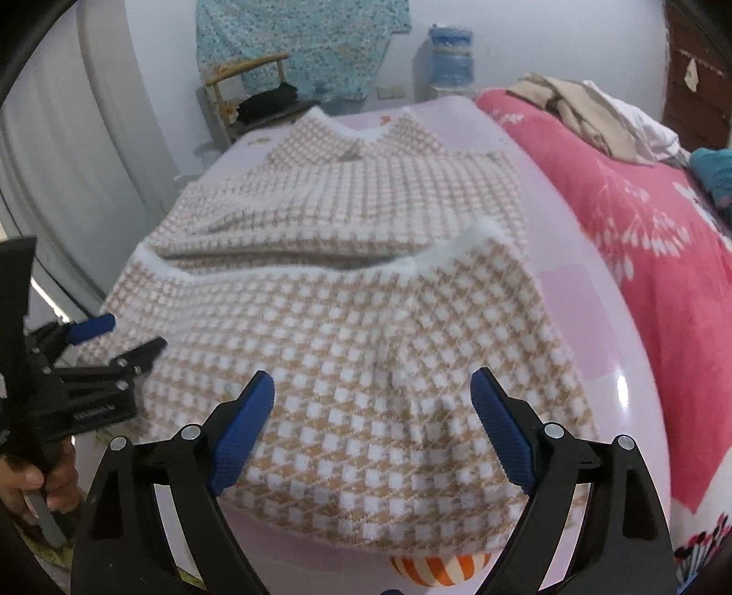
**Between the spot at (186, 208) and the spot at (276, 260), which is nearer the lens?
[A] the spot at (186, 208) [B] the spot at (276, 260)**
B

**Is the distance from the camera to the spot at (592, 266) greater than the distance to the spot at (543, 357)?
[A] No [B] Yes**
B

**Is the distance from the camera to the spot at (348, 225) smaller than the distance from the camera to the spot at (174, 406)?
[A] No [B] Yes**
A

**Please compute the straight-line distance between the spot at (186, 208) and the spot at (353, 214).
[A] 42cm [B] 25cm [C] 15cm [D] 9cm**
B

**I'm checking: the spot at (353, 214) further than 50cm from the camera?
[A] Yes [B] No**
B

